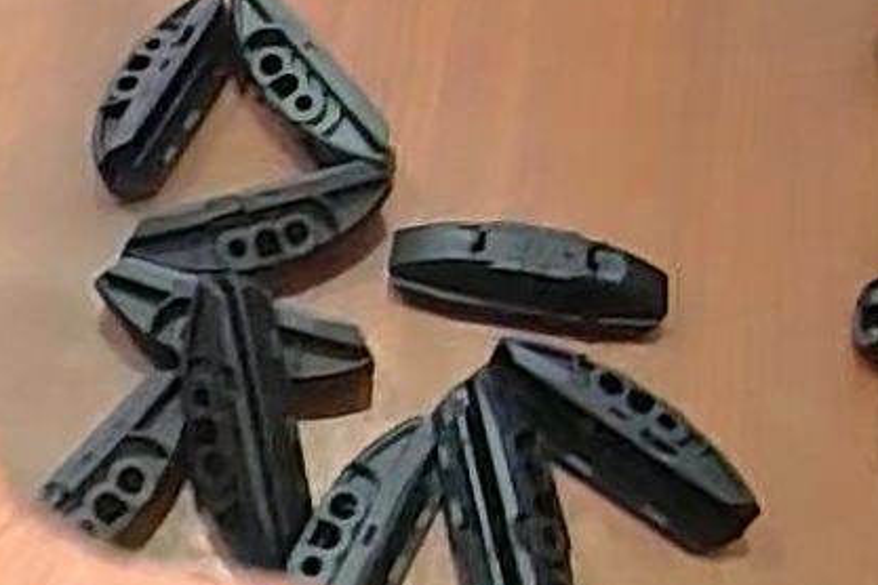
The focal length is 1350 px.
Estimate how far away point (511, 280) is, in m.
0.346
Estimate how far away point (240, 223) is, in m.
0.347
